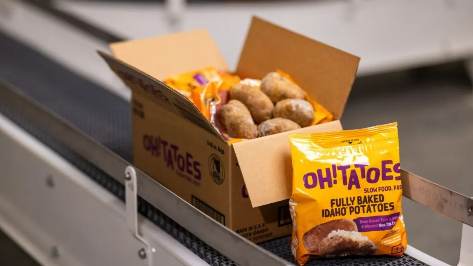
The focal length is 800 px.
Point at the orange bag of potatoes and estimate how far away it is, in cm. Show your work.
Location: (347, 194)
Endpoints: (340, 255), (352, 130)
Size in the image = √((352 − 340)² + (255 − 130)²) = 126 px
Physical size ≈ 23.2 cm
Depth = focal length × physical size ÷ size in the image = 800 × 23.2 ÷ 126 = 147.3 cm
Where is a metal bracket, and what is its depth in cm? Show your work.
Location: (134, 212)
Endpoints: (125, 168), (149, 265)
Size in the image = √((149 − 125)² + (265 − 168)²) = 100 px
Physical size ≈ 20.7 cm
Depth = focal length × physical size ÷ size in the image = 800 × 20.7 ÷ 100 = 165.6 cm
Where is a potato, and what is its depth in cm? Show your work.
Location: (253, 101)
Endpoints: (233, 85), (270, 116)
Size in the image = √((270 − 233)² + (116 − 85)²) = 48 px
Physical size ≈ 10.1 cm
Depth = focal length × physical size ÷ size in the image = 800 × 10.1 ÷ 48 = 168.3 cm
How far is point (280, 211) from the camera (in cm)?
161.2
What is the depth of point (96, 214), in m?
1.803
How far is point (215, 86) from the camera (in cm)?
170.1
